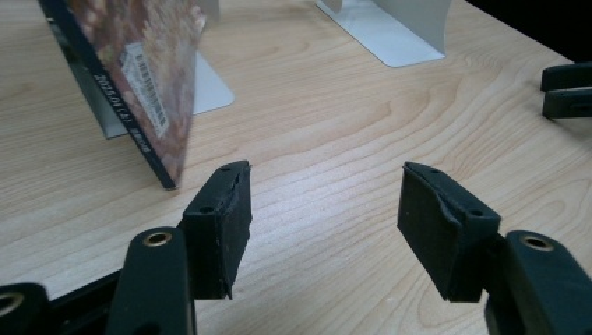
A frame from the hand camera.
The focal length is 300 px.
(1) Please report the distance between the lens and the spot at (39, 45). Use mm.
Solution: 206 mm
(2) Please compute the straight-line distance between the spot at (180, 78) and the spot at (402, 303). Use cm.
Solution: 17.2 cm
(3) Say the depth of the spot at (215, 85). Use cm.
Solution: 21.4 cm
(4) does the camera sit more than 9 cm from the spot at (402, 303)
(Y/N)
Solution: Y
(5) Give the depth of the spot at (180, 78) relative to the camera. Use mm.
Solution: 182 mm
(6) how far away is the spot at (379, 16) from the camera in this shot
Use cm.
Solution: 35.4 cm
